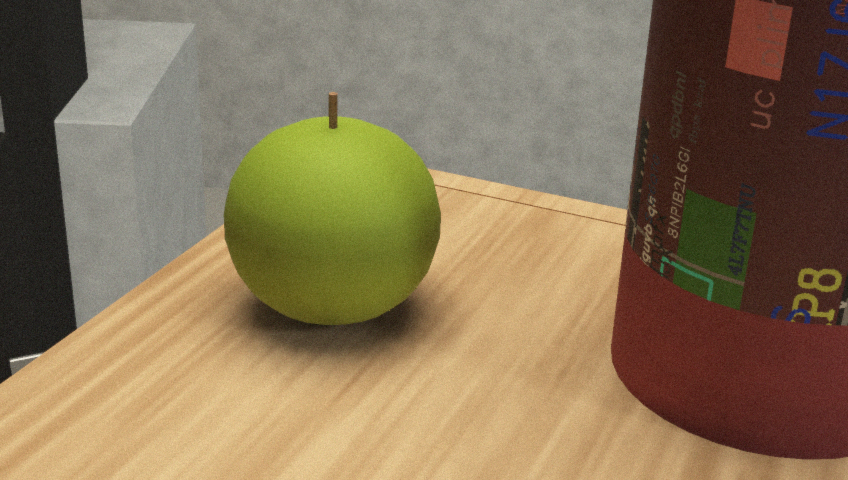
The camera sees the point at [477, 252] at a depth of 40.7 cm.
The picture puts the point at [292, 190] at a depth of 32.8 cm.
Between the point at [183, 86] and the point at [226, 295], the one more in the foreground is the point at [226, 295].
